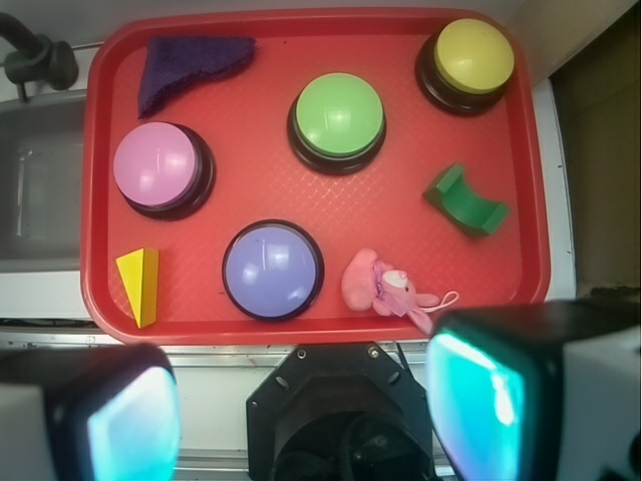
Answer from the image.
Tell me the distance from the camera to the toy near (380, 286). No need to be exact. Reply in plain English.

Looks like 10in.

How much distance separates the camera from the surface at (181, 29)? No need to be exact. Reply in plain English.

The surface at (181, 29) sits about 11in away.

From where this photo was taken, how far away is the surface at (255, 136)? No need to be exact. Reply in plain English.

About 12in from the camera.

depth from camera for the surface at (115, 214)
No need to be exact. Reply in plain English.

The surface at (115, 214) sits about 11in away.

